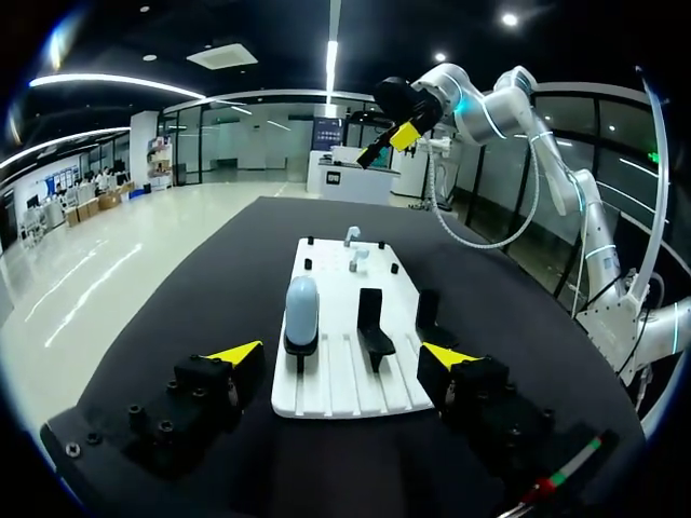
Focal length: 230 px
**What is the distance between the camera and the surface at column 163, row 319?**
7.1 inches.

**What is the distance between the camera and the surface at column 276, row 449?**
4.0 inches.

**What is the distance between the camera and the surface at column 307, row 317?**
6.0 inches.

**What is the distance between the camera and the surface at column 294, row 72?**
120.8 inches.

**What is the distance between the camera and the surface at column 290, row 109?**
157.6 inches.

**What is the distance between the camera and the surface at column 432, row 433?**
4.6 inches.

